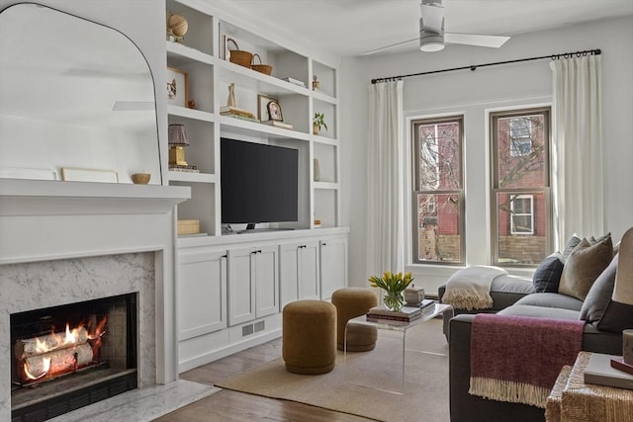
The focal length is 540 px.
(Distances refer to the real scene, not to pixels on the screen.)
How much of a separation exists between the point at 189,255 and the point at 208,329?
0.62 metres

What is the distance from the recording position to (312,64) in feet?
19.1

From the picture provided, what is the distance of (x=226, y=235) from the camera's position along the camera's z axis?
4348 mm

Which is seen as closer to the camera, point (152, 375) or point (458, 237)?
point (152, 375)

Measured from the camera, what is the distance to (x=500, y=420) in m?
2.62

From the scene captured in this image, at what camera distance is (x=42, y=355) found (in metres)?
3.06

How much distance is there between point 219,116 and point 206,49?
53cm

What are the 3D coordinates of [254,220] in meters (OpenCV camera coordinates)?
(-0.56, 0.09, 4.92)

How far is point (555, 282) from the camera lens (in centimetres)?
411

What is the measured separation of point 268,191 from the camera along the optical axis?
5.10 m

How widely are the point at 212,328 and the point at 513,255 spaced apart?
10.5ft

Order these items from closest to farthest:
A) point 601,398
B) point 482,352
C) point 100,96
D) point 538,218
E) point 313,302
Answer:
1. point 601,398
2. point 482,352
3. point 100,96
4. point 313,302
5. point 538,218

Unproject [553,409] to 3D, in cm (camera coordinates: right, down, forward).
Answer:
(89, 74, 204)

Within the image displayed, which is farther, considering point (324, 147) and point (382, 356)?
point (324, 147)

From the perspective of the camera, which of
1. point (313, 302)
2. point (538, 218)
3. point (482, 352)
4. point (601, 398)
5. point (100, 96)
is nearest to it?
point (601, 398)

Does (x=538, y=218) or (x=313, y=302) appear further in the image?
(x=538, y=218)

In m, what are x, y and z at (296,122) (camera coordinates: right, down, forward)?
(-0.21, -0.93, 5.67)

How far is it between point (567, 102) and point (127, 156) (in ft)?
13.1

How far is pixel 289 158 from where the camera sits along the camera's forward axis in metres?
5.45

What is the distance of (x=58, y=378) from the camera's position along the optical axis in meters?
3.16

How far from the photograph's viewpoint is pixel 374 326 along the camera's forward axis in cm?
357

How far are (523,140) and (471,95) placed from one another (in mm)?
713

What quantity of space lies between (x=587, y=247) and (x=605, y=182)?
4.77 ft
